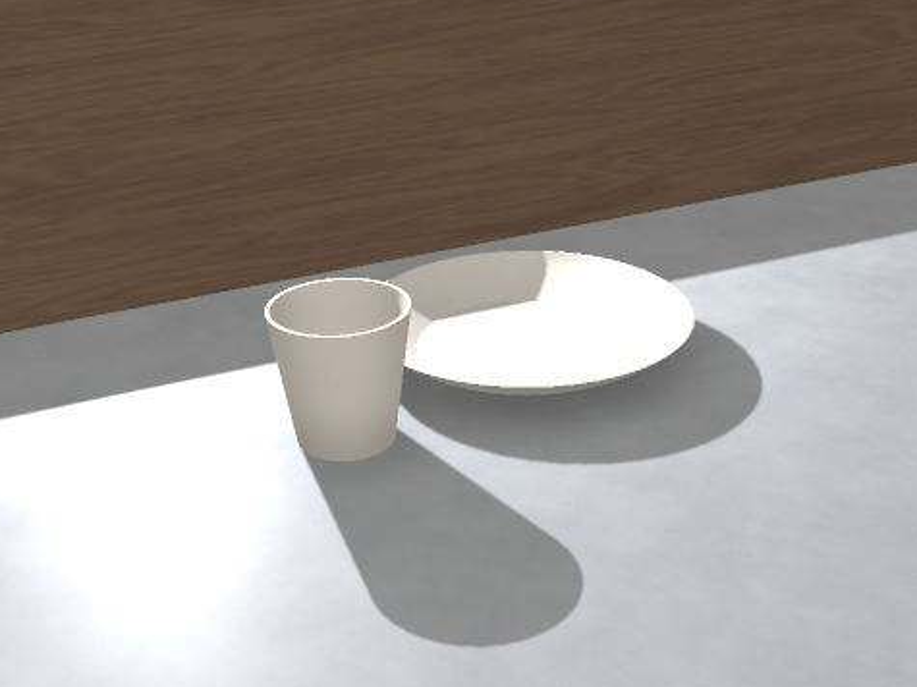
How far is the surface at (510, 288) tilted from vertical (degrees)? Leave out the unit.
60
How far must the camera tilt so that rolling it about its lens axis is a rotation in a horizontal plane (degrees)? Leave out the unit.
64
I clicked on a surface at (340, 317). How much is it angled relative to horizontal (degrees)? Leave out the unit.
81
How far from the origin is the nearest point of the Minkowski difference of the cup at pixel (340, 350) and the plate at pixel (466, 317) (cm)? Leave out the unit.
1.7
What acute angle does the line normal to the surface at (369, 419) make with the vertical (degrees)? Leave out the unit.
81
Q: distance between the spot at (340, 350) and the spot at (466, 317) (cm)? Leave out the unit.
24.0
